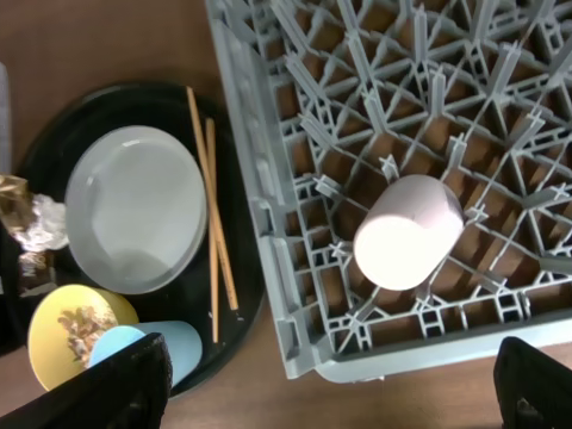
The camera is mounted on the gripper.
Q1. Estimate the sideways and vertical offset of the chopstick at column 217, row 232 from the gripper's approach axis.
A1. left 117 millimetres, down 117 millimetres

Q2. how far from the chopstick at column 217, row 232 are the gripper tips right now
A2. about 333 millimetres

